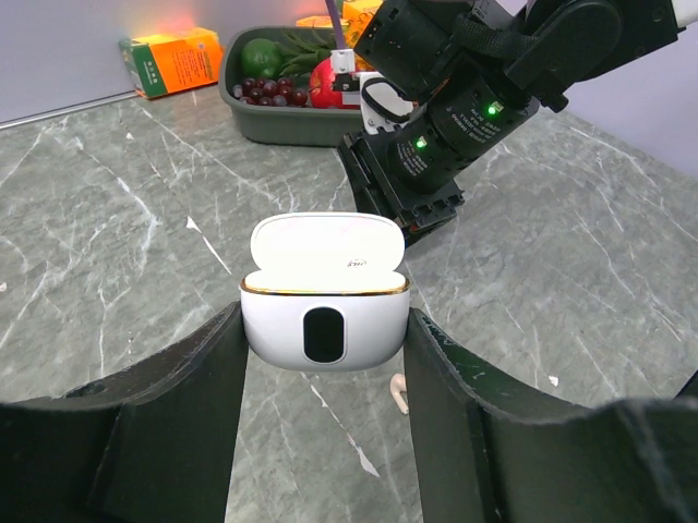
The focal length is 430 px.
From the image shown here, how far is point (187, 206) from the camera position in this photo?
475mm

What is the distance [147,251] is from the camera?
429 mm

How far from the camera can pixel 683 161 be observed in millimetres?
619

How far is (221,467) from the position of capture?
110 millimetres

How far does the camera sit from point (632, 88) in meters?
0.635

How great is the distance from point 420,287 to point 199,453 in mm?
346

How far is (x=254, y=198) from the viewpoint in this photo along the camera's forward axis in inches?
19.33

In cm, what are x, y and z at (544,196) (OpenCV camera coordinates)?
(24.7, -8.5, 53.2)

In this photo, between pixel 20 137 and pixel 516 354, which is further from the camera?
pixel 20 137

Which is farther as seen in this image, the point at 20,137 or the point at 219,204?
the point at 20,137

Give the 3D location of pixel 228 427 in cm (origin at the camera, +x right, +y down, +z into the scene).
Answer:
(-3.2, 4.4, 11.5)

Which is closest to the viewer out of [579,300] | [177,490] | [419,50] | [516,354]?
[177,490]

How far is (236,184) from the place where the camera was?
1.661 feet

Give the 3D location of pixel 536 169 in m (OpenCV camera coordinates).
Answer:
(0.253, -0.127, 0.570)

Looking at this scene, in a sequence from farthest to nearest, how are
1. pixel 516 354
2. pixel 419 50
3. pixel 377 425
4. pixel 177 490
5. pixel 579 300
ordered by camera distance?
pixel 579 300 → pixel 516 354 → pixel 377 425 → pixel 419 50 → pixel 177 490

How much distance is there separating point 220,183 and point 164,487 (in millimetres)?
464

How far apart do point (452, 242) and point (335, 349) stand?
0.359 meters

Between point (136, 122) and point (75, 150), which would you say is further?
point (136, 122)

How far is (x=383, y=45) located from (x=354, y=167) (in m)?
0.116

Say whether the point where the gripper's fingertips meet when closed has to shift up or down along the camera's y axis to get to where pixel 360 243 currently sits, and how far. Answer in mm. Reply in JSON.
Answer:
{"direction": "up", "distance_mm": 25}

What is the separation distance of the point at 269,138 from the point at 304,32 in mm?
226

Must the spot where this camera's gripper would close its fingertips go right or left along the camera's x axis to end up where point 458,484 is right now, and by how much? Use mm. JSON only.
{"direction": "right", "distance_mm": 26}

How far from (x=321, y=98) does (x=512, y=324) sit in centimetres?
37.4

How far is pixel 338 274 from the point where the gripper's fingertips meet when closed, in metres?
0.020

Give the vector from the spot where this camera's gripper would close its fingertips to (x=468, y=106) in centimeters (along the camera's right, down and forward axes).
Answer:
(8.4, -12.0, 12.6)

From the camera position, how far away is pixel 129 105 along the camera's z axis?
604 mm

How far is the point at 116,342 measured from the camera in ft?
1.182
